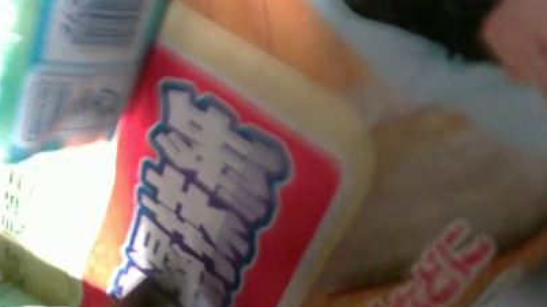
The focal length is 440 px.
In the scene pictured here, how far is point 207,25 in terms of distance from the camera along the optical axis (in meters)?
0.060

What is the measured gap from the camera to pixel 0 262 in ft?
0.342

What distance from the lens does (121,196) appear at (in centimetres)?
8.0

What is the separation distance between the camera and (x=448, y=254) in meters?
0.062

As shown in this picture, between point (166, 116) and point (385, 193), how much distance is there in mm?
35

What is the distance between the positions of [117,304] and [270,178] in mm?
39

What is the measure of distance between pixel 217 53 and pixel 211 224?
0.028 m

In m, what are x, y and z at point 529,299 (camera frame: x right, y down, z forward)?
(0.061, 0.035, 0.107)

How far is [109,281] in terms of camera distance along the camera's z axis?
0.091 m

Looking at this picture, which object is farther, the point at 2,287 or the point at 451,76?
the point at 2,287

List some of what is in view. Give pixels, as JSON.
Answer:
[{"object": "red-labelled packet", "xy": [218, 215]}]

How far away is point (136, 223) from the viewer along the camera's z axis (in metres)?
0.081

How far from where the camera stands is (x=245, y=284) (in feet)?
0.241

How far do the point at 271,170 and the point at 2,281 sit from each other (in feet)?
0.257

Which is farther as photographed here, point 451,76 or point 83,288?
point 83,288

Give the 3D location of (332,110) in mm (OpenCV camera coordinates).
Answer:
(8, -6, 58)

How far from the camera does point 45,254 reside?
97 mm
